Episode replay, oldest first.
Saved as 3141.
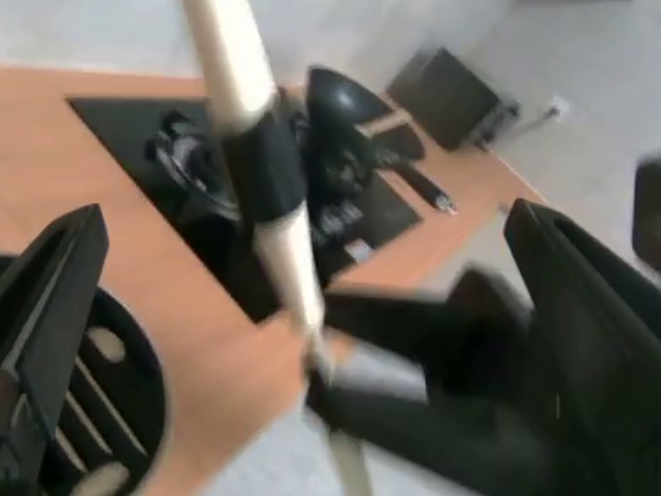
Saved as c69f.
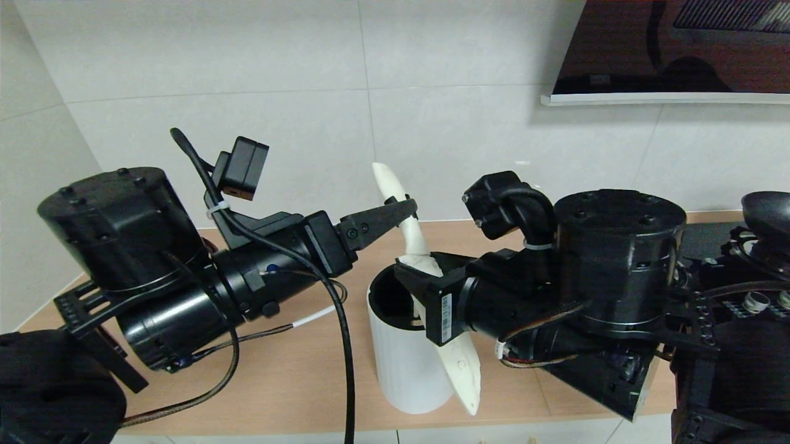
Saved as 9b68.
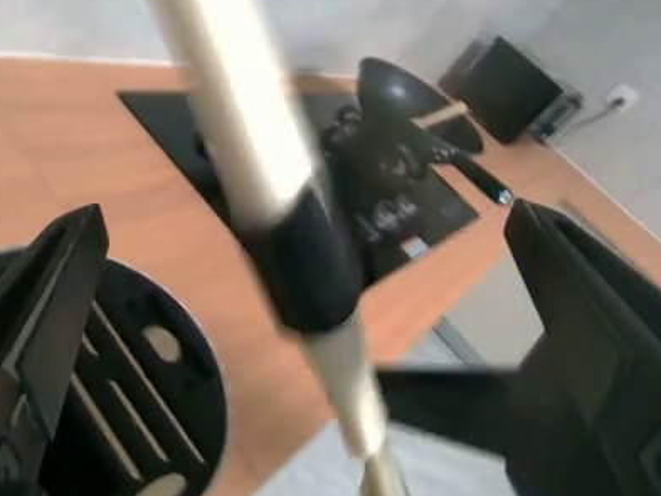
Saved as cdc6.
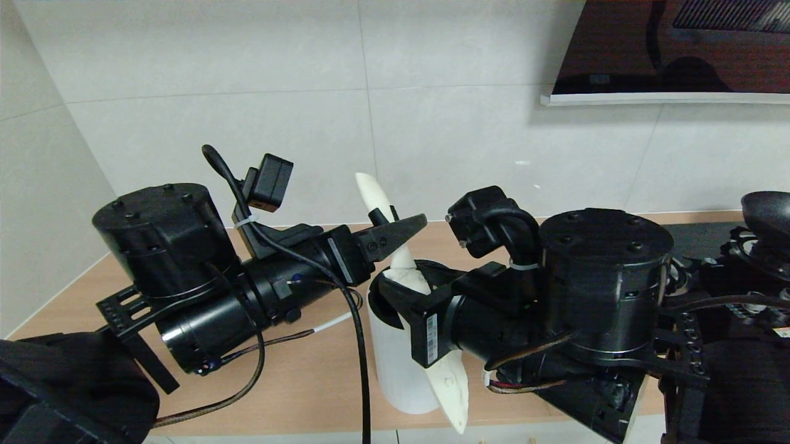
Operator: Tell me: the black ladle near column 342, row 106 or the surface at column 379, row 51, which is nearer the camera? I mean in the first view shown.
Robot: Should be the black ladle near column 342, row 106.
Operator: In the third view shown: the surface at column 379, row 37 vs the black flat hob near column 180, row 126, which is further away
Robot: The surface at column 379, row 37 is further away.
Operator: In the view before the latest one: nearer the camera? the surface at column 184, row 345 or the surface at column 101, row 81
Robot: It's the surface at column 184, row 345.
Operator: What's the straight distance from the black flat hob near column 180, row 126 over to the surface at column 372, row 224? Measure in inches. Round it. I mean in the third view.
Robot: Estimated: 13 in.
